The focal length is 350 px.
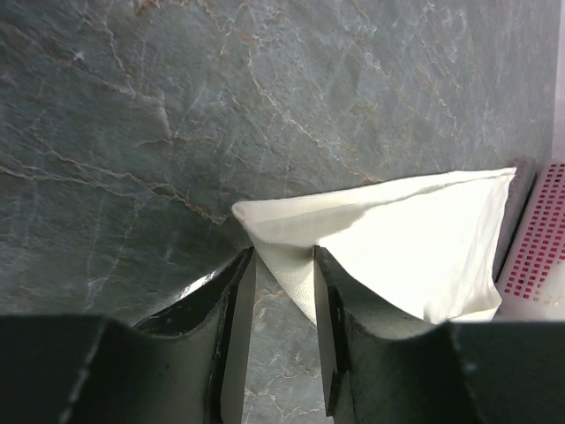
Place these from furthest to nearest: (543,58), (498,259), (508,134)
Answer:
(498,259) → (543,58) → (508,134)

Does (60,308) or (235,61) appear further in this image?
(235,61)

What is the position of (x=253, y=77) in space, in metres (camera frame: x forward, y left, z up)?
(0.139, 0.014, 0.055)

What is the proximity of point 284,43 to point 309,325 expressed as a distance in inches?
6.05

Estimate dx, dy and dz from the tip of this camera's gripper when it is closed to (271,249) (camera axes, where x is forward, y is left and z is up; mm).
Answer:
(20, 6, 1)

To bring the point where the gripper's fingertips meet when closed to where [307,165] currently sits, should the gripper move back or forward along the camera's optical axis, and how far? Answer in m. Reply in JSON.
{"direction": "forward", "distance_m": 0.025}

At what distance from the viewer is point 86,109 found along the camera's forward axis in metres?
0.10

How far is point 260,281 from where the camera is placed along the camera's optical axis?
17.0cm

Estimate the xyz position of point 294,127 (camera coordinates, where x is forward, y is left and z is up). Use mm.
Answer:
(162, -3, 40)

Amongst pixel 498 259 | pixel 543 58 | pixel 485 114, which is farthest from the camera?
pixel 498 259

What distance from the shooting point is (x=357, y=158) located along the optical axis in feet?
0.67

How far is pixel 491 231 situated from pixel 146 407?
1.661 feet

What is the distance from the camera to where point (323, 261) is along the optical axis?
126mm

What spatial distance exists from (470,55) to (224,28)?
9.72 inches

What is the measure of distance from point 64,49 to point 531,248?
658 mm

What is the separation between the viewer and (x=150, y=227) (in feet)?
0.40

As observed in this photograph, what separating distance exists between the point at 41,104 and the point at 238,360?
0.09 m

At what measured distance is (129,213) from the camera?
116mm

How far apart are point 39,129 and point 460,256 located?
401 millimetres

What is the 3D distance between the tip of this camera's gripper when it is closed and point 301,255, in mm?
38

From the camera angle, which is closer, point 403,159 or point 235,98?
point 235,98

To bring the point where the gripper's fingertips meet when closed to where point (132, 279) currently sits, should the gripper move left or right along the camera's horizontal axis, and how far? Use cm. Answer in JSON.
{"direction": "left", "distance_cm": 5.3}

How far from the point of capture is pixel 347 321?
7.6cm

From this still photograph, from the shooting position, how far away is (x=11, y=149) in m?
0.09

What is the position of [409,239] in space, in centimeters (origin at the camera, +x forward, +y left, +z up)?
(27.9, -9.8, -2.1)

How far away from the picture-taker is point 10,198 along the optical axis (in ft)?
0.30

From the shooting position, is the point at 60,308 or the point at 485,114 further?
the point at 485,114
